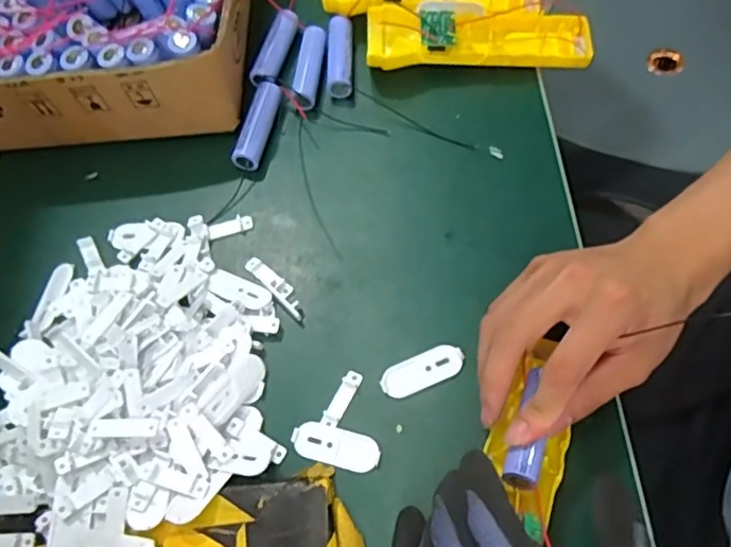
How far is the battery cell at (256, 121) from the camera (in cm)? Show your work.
Endpoints: (272, 82), (242, 170)
True size ≈ 6.7 cm
Size in the image = √((272 − 242)² + (170 − 82)²) = 93 px
Focal length ≈ 630 px
Distance = focal length × true size / size in the image = 630 × 6.7 / 93 = 45.4 cm
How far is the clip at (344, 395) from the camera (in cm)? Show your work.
Endpoints: (356, 372), (327, 424)
True size ≈ 3.5 cm
Size in the image = √((356 − 327)² + (424 − 372)²) = 60 px
Distance = focal length × true size / size in the image = 630 × 3.5 / 60 = 36.8 cm
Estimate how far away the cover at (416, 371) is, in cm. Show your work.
Endpoints: (381, 389), (463, 353)
True size ≈ 5.3 cm
Size in the image = √((463 − 381)² + (389 − 353)²) = 90 px
Distance = focal length × true size / size in the image = 630 × 5.3 / 90 = 37.1 cm
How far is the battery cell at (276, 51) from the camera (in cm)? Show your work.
Endpoints: (288, 9), (257, 84)
True size ≈ 6.0 cm
Size in the image = √((288 − 257)² + (84 − 9)²) = 81 px
Distance = focal length × true size / size in the image = 630 × 6.0 / 81 = 46.7 cm
